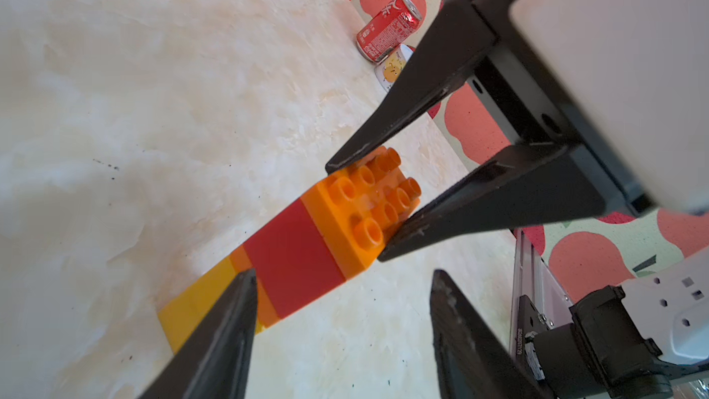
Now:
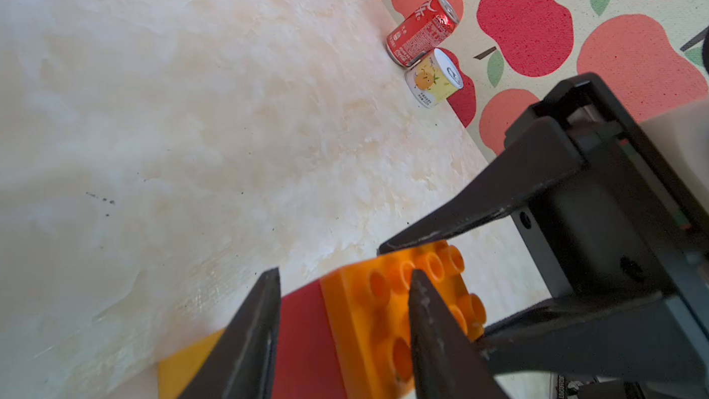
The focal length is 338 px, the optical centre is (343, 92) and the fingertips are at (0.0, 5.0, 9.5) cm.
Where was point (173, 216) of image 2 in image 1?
[171, 181]
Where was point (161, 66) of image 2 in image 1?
[151, 54]
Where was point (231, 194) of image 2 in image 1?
[220, 166]
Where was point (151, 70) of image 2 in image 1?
[142, 57]
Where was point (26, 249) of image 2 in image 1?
[45, 202]
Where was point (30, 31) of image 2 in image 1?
[31, 20]
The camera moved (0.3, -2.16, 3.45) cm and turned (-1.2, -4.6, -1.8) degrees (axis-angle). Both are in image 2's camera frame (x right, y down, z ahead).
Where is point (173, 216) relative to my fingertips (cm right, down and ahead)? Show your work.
Match in image 1: (171, 181)
Lens distortion: small
Corrected for the turn = (171, 181) rotated by (1.2, 4.6, 1.8) degrees = (202, 166)
Shift in y = 166 − 216 = -50 px
Pixels from centre = 166 − 92 = 74 px
Depth = (focal length × move down − pixels from centre × move ahead) ÷ shift = (338 × (-2.16) − 74 × 3.45) ÷ (-50) = (-730.08 − 255.3) ÷ (-50) = -985.38 ÷ (-50) = 19.7 cm
Right of the camera ≈ -9.9 cm
Down from the camera ≈ 6.8 cm
From the fingertips = (right, down, depth) − fingertips = (-9.9, 6.8, 19.7) − (0.0, 5.0, 9.5) = (-9.9, 1.8, 10.2) cm
If I closed now, would that point be between the fingertips? no
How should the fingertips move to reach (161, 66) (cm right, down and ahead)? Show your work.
Match in image 1: (151, 54)
Lens distortion: small
Corrected for the turn = (151, 54) rotated by (1.2, 4.6, 1.8) degrees = (186, 43)
Shift in x = 186 − 161 = 25 px
Pixels from centre = 186 − 343 = -157 px
Depth = (focal length × move right − pixels from centre × move ahead) ÷ shift = (338 × 0.3 − (-157) × 3.45) ÷ 25 = (101.4 − (-541.65)) ÷ 25 = 643.05 ÷ 25 = 25.7 cm
Right of the camera ≈ -13.8 cm
Down from the camera ≈ -1.8 cm
From the fingertips = (right, down, depth) − fingertips = (-13.8, -1.8, 25.7) − (0.0, 5.0, 9.5) = (-13.8, -6.8, 16.2) cm
If I closed now, would that point be between the fingertips? no
